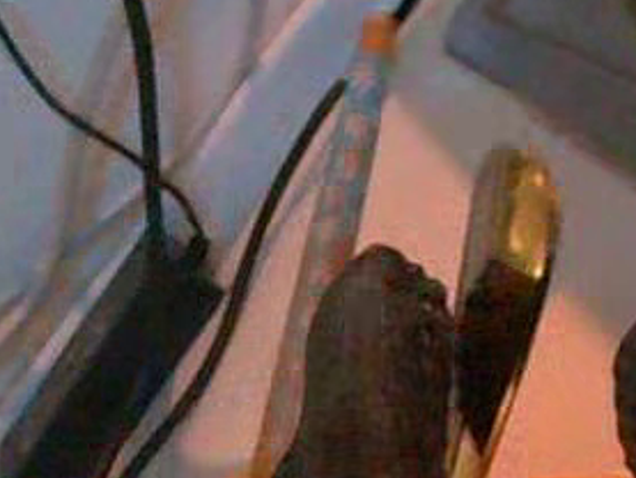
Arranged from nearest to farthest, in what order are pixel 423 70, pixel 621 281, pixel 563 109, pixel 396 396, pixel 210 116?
pixel 396 396 → pixel 621 281 → pixel 563 109 → pixel 423 70 → pixel 210 116

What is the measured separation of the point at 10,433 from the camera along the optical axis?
458 millimetres

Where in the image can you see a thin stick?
[336, 194]

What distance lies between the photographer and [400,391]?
3.20 inches

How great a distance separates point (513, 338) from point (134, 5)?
0.273m

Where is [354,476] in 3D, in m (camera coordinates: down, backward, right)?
(0.018, -0.069, 0.003)

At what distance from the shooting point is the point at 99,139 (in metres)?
0.418

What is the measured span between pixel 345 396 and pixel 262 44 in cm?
36.7

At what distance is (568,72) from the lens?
287 millimetres

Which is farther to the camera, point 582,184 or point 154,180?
point 154,180

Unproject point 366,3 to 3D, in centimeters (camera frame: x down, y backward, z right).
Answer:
(-10.3, -42.1, 2.2)

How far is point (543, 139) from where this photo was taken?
28.0 centimetres

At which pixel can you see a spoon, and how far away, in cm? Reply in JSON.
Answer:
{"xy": [501, 263], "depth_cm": 10.0}

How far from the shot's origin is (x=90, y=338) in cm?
42.7

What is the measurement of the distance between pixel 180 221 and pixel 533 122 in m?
0.191

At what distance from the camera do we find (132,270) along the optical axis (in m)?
0.427

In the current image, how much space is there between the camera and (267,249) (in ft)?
1.331
